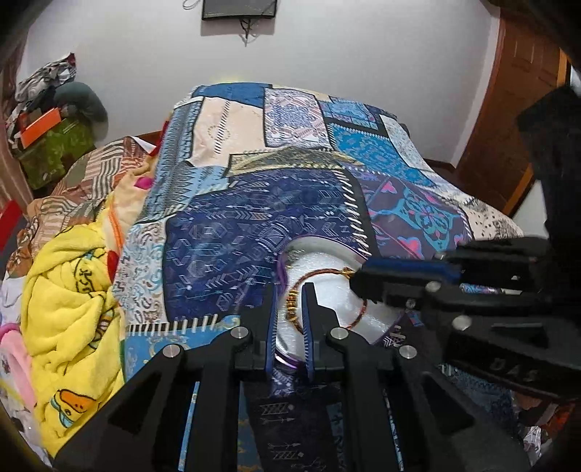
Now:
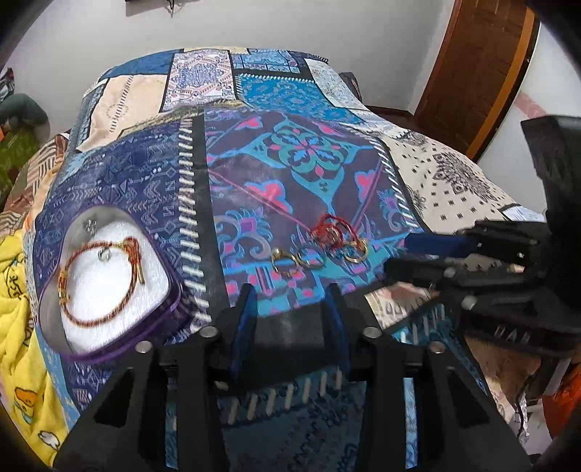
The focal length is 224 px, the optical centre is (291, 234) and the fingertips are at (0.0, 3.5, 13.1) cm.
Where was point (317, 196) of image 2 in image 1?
[437, 251]
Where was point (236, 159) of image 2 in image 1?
[390, 217]
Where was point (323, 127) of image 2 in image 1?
[427, 196]
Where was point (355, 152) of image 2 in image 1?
[452, 219]
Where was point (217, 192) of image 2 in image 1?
[381, 241]
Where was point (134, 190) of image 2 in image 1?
[311, 225]
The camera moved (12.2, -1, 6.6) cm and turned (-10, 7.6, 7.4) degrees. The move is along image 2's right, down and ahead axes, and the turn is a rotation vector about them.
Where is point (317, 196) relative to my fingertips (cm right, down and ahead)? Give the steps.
In image 1: (437, 251)
Lens distortion: too large to triangulate
Depth by eye ≈ 18.3 cm
Right of the camera = (x - centre x) · depth / focal length = (317 - 291) · 18.3 / 224 = 2.1 cm
Down from the camera = (y - centre y) · depth / focal length = (196 - 234) · 18.3 / 224 = -3.1 cm
Offset = (right, down, depth) - fingertips = (2.1, -3.1, 18.3) - (0.0, 3.5, 13.1) = (2.1, -6.6, 5.2) cm
Between the fingers? no
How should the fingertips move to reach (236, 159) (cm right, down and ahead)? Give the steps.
In image 1: (390, 217)
Lens distortion: too large to triangulate
Depth by eye ≈ 18.0 cm
Right of the camera ≈ -4.7 cm
Down from the camera ≈ -6.4 cm
Offset = (right, down, depth) - fingertips = (-4.7, -6.4, 18.0) - (0.0, 3.5, 13.1) = (-4.7, -9.9, 4.9) cm
Between the fingers? no
